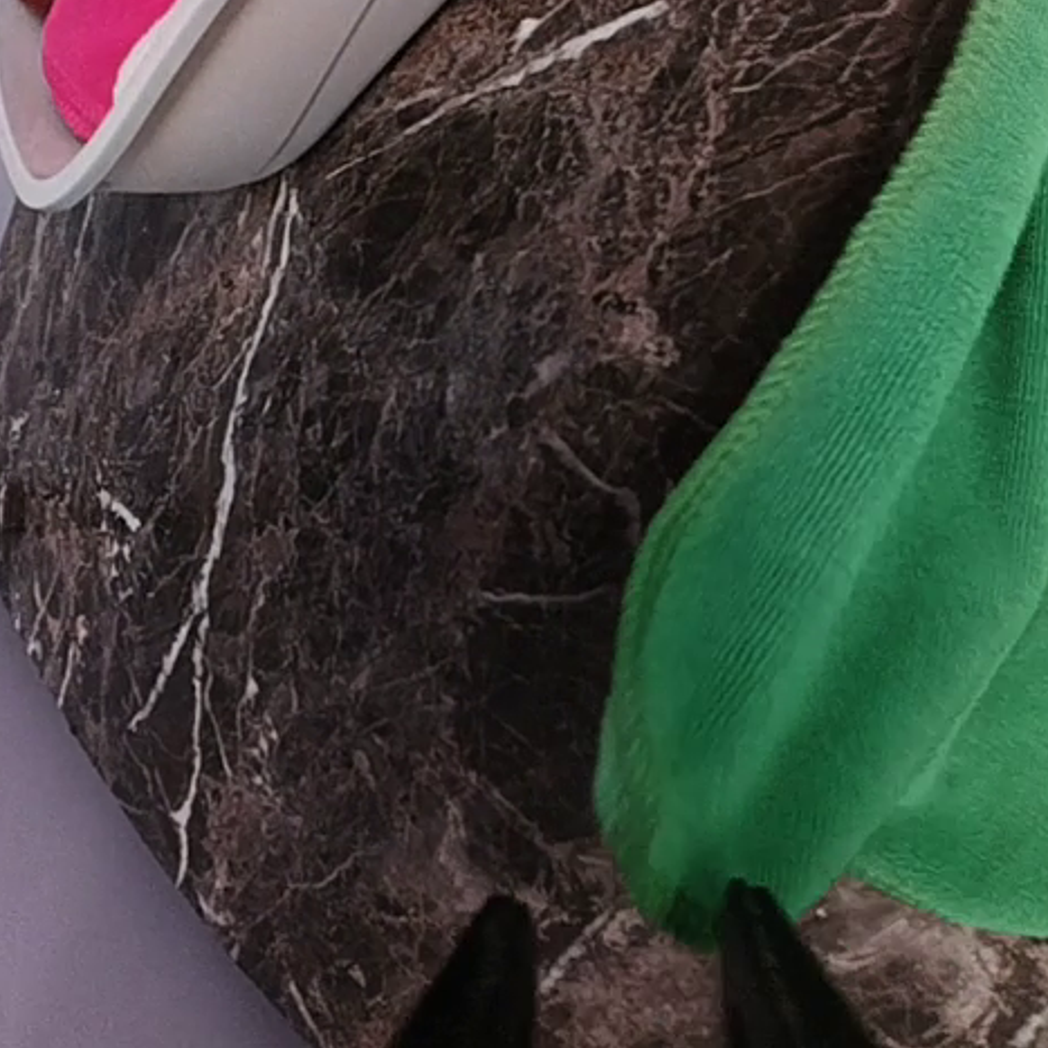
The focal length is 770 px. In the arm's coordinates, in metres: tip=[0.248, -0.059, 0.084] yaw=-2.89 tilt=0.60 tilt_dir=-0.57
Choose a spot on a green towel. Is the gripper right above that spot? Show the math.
Green towel: pixel (986, 620)
Where the gripper would land: (773, 762)
Gap right in the picture ≈ 0.045 m
Gap up in the picture ≈ 0.033 m
Picture right, in the arm's axes = (cos(yaw), sin(yaw)) = (cos(-2.89), sin(-2.89)) = (-0.969, -0.249)
Picture up, in the arm's axes = (-sin(yaw), cos(yaw)) = (0.249, -0.969)
Move = gap right * picture right + gap up * picture up = 0.045 * (-0.969, -0.249) + 0.033 * (0.249, -0.969) = (-0.035, -0.043) m
Target = tip + move = (0.248, -0.059) + (-0.035, -0.043) = (0.213, -0.102) m
Length of the move = sqrt((-0.035)^2 + (-0.043)^2) = 0.055 m
Lined up (within 0.02 m)? 0.055 >= 0.02, so no
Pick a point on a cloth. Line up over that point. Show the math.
Cloth: pixel (104, 14)
Where the gripper would land: (773, 762)
Gap right in the picture ≈ -0.184 m
Gap up in the picture ≈ 0.223 m
Picture right, in the arm's axes = (cos(yaw), sin(yaw)) = (cos(-2.89), sin(-2.89)) = (-0.969, -0.249)
Picture up, in the arm's axes = (-sin(yaw), cos(yaw)) = (0.249, -0.969)
Move = gap right * picture right + gap up * picture up = -0.184 * (-0.969, -0.249) + 0.223 * (0.249, -0.969) = (0.234, -0.170) m
Target = tip + move = (0.248, -0.059) + (0.234, -0.170) = (0.482, -0.229) m
Length of the move = sqrt(0.234^2 + (-0.170)^2) = 0.289 m
Lined up to begin with (within 0.02 m)? 0.289 >= 0.02, so no
